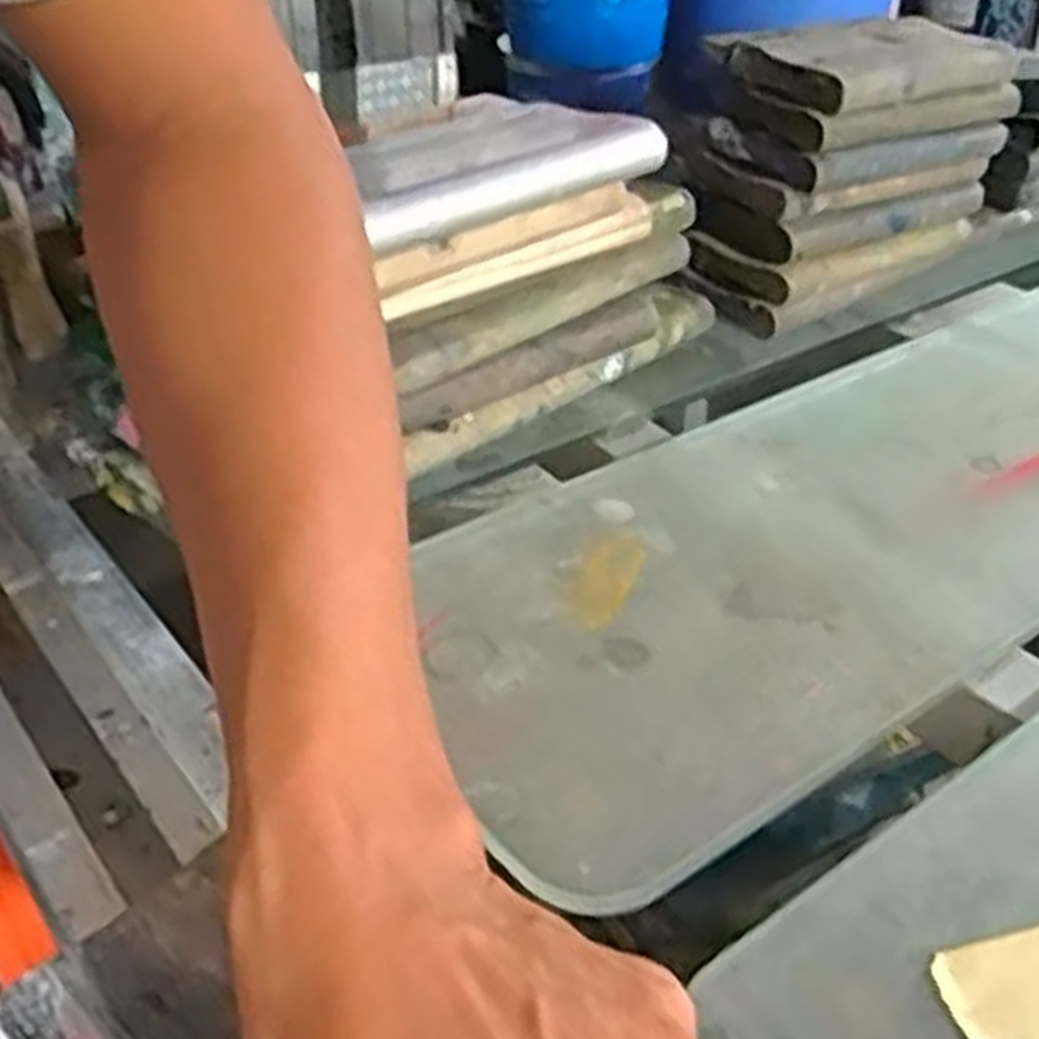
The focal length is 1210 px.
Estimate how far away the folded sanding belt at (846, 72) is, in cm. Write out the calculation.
Opposite edges: (734, 78), (1013, 49)
True span ≈ 16.5 cm
Span in the image = sqrt((1013 - 734)^2 + (78 - 49)^2) = 281 px
Depth = focal length * true span / span in the image = 1210 * 16.5 / 281 = 71.0 cm
